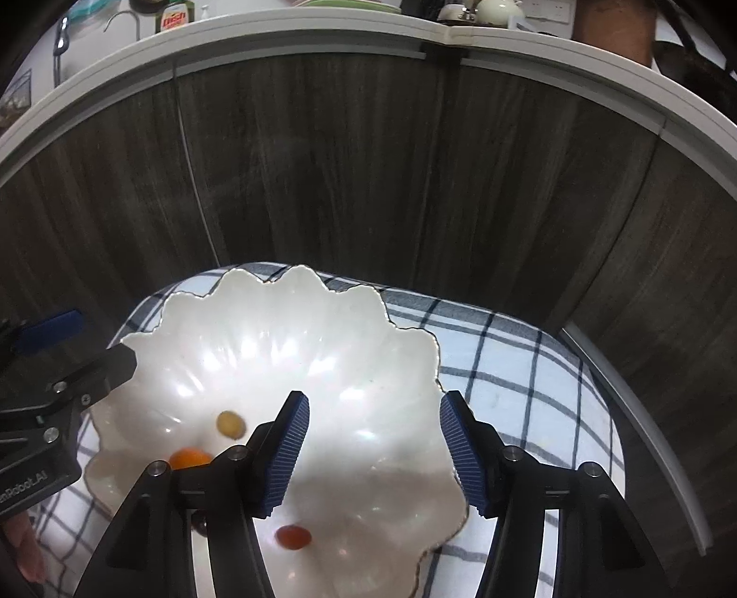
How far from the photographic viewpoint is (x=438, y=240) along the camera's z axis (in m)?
0.61

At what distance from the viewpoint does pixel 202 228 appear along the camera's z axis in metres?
0.41

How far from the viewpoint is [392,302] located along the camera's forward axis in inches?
12.31

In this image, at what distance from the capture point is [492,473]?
0.07 meters

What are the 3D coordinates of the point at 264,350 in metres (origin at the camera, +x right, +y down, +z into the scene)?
(-0.095, 0.046, 0.250)

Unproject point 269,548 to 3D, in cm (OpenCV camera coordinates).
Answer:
(-7.2, 17.5, 14.0)

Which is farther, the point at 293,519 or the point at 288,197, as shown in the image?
the point at 288,197

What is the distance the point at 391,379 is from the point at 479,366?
0.325 ft

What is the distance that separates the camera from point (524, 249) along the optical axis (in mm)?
417

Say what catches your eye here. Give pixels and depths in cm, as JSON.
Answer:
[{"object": "small table", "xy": [536, 385], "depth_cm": 24.2}, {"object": "tangerine", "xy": [189, 458], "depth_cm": 14.8}, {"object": "yellow grape", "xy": [230, 424], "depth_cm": 20.4}, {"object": "bowl", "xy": [286, 352], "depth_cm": 25.1}, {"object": "red fruit", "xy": [293, 537], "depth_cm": 14.2}]

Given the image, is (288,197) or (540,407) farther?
(288,197)

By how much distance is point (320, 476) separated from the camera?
18.6 centimetres

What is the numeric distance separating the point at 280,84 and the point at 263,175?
0.488 ft

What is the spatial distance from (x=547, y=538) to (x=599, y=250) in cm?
34.2

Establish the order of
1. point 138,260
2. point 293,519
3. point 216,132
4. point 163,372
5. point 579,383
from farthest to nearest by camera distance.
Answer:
point 138,260, point 216,132, point 579,383, point 163,372, point 293,519

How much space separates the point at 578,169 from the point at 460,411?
1.216ft

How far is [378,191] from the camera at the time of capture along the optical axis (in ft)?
1.75

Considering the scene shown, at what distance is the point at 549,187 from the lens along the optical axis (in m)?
0.33
